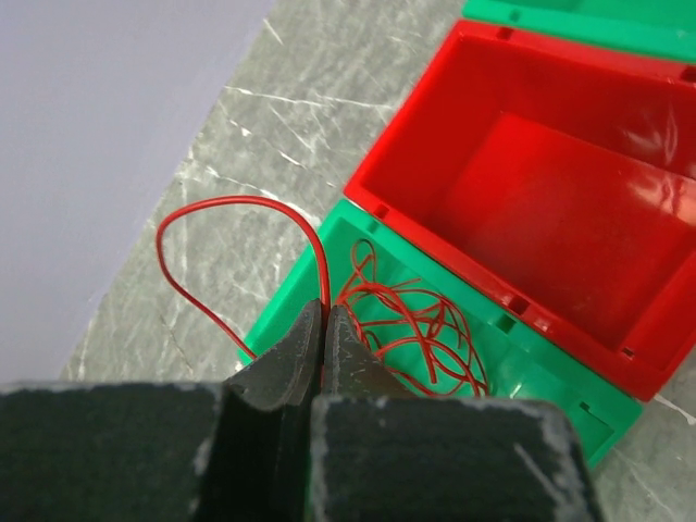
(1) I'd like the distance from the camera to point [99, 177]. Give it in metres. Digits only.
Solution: 0.487
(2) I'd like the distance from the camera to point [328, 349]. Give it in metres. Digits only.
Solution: 0.102
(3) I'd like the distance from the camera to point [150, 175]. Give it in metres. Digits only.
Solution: 0.519
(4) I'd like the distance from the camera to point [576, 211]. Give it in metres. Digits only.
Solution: 0.248
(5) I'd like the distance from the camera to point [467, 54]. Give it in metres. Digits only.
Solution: 0.242
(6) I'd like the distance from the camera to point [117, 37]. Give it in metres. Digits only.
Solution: 0.430
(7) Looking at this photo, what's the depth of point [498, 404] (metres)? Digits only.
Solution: 0.034
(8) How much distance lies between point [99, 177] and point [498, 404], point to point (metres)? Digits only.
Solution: 0.553
